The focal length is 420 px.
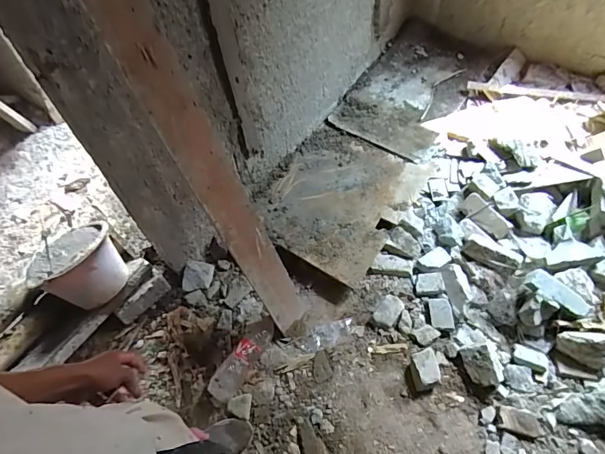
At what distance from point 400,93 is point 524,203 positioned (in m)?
0.88

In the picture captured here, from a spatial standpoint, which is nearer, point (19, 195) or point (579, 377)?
point (579, 377)

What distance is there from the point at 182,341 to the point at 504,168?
1.53 meters

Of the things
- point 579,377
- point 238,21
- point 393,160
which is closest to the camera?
point 238,21

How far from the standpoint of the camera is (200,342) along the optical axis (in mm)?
1477

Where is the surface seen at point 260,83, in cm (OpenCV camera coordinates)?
(-15.0, -51.7, 149.9)

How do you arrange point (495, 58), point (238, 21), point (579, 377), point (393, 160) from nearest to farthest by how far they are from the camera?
point (238, 21) < point (579, 377) < point (393, 160) < point (495, 58)

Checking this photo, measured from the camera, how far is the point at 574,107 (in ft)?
6.62

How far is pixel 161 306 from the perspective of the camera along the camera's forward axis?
154.7 centimetres

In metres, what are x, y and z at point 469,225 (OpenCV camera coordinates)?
(0.704, -0.006, 1.753)

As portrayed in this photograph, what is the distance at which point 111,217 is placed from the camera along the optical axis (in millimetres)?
1607

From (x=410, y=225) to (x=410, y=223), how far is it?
0.01 meters

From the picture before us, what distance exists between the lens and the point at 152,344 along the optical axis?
151.8 centimetres

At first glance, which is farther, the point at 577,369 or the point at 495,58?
the point at 495,58

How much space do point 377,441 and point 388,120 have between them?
4.735 feet

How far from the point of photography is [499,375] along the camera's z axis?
1.38 m

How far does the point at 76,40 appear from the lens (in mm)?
883

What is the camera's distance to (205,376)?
1.43 metres

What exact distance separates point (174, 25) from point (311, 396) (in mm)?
1199

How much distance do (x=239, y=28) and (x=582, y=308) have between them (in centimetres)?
150.2

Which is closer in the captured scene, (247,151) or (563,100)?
(247,151)

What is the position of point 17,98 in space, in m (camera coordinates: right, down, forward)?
(-1.528, -0.688, 2.235)

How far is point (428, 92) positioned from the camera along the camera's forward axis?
7.289 ft
